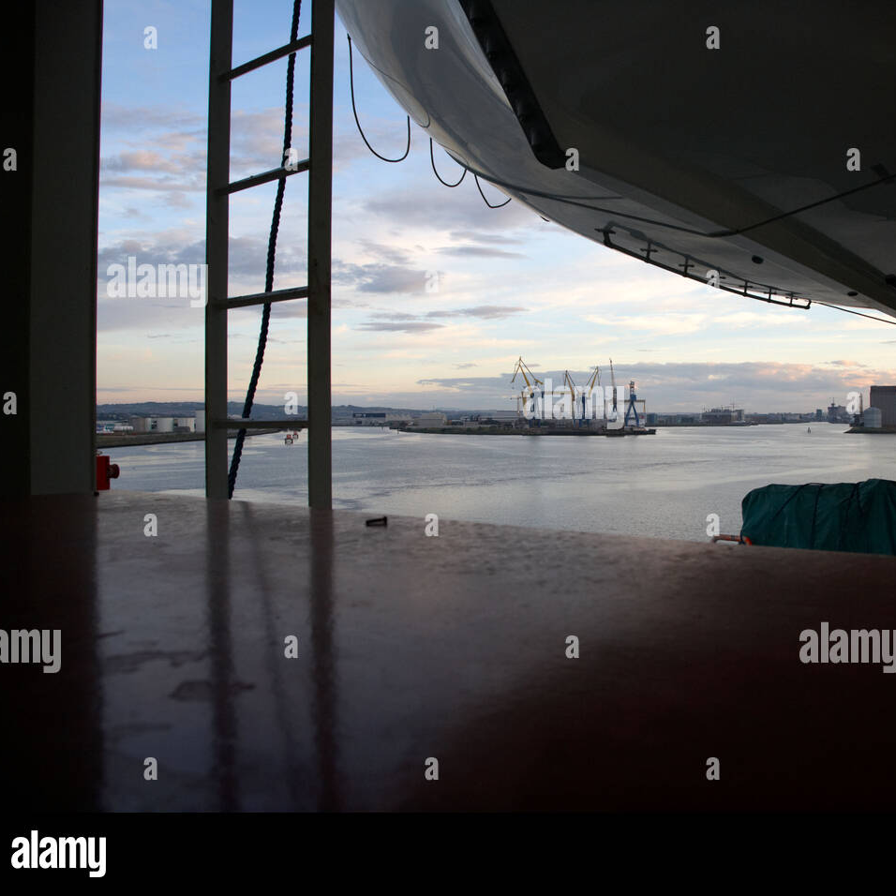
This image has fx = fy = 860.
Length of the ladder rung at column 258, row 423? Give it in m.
0.39

